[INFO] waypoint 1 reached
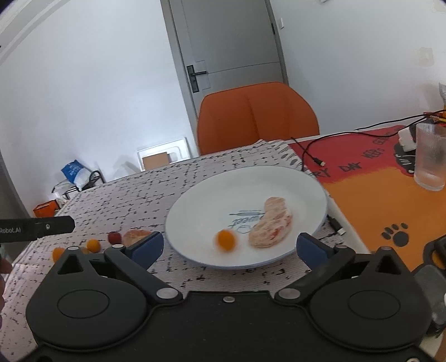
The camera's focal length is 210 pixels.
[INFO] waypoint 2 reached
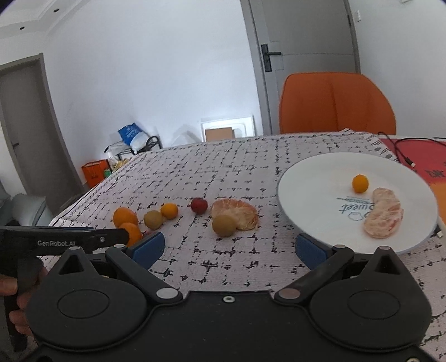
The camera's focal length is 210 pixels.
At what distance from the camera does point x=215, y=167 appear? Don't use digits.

forty-one centimetres

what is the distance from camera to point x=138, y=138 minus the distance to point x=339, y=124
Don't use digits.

one hundred fourteen centimetres

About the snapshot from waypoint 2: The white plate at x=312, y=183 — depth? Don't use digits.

twenty-seven centimetres

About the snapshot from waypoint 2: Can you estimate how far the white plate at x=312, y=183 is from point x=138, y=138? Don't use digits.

one hundred ninety-one centimetres

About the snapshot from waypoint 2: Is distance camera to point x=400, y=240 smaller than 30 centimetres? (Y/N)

Y

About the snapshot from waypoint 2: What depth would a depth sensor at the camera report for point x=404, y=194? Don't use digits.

twenty centimetres

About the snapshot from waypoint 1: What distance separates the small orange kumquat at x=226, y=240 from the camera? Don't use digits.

twenty-three centimetres

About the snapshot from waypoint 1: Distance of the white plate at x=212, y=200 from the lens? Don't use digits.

thirty-two centimetres

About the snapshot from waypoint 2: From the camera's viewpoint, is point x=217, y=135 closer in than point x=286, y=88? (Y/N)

N

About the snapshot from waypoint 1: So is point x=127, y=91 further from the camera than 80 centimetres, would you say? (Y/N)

Y

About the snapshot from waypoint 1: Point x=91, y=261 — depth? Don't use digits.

seven centimetres

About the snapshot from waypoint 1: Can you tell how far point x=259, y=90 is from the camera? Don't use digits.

eighty centimetres

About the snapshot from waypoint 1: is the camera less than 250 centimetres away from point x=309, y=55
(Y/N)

Y

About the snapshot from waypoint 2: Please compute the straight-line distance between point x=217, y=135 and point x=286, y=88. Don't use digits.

one hundred eighteen centimetres

